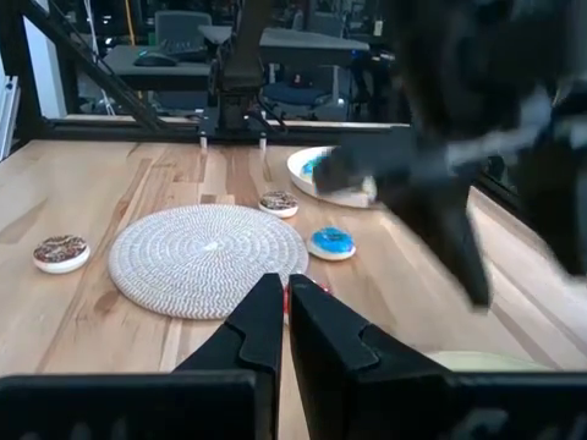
Lining my fingers up with the brown sprinkled donut at pixel (x=60, y=248) takes a sideways move of 19.1 centimeters to the left.
In the gripper's forward direction, the gap from the tips to the brown sprinkled donut at pixel (x=60, y=248) measures 24.5 centimeters.
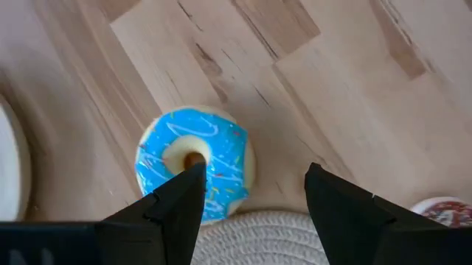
Lining my fingers up with the blue donut takes a sideways move of 4.3 centimeters to the left.
In the gripper's forward direction, the gap from the tips to the blue donut measures 4.9 centimeters.
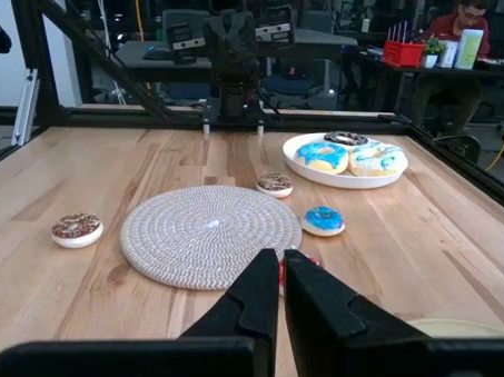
Lining my fingers up with the brown donut at pixel (x=76, y=226) takes a sideways move of 19.0 centimeters to the left.
In the gripper's forward direction, the gap from the tips to the brown donut at pixel (x=76, y=226) measures 24.3 centimeters.
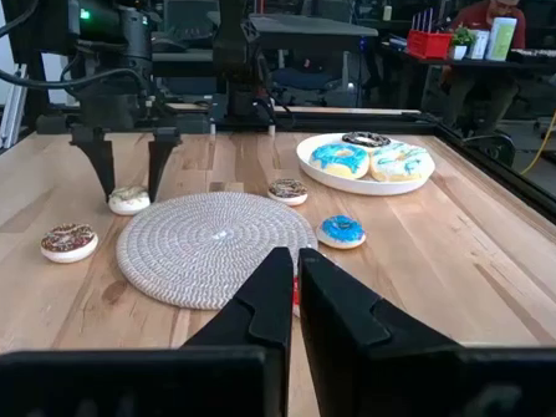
Lining my fingers up with the cream plate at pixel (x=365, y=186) takes a sideways move of 12.0 centimeters to the right.
In the gripper's forward direction, the gap from the tips to the donut at pixel (x=69, y=243) measures 23.7 centimeters.
